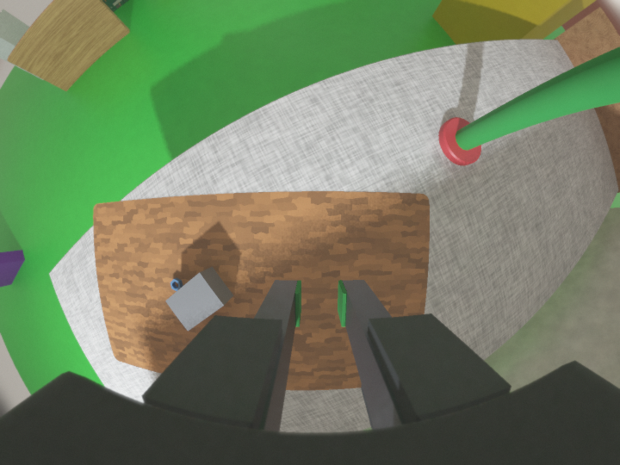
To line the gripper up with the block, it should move 17.2 cm left and 7.4 cm down.
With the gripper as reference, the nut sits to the left.
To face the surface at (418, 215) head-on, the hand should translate 17.3 cm right and 4.8 cm up.
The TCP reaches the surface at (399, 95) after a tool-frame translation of 15.1 cm right, 26.6 cm up and 24.6 cm forward.
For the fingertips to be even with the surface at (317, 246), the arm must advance 23.1 cm.
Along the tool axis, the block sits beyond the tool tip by 17.3 cm.
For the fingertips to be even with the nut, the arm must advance 21.8 cm.
